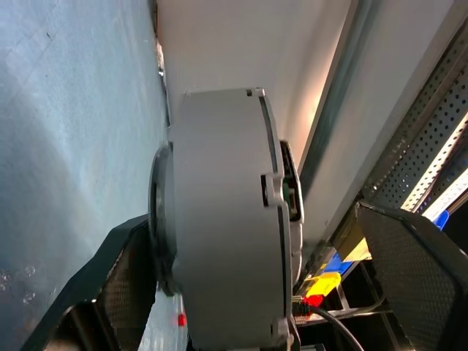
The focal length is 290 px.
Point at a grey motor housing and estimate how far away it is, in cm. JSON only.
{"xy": [227, 211], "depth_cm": 7.5}
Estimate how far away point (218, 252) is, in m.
0.07
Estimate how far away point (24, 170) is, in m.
0.12
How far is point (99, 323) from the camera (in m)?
0.06
